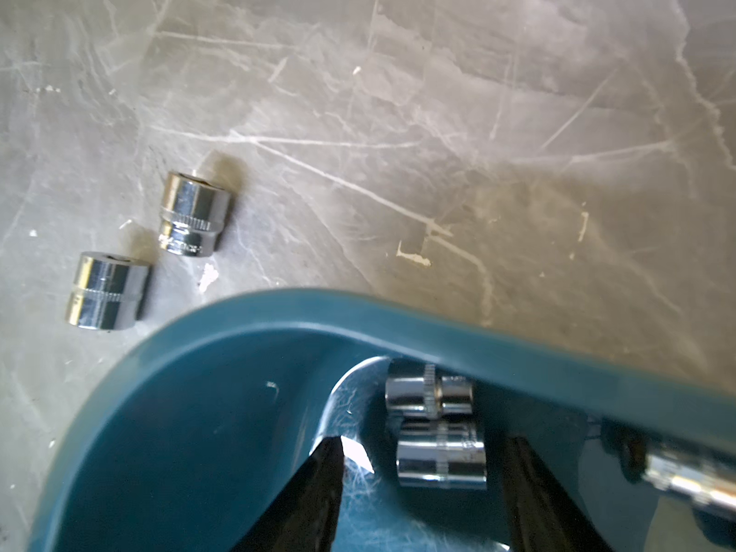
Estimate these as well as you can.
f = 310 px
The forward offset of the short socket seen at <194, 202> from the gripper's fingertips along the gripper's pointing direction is four centimetres.
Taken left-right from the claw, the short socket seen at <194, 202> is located eight centimetres to the left.
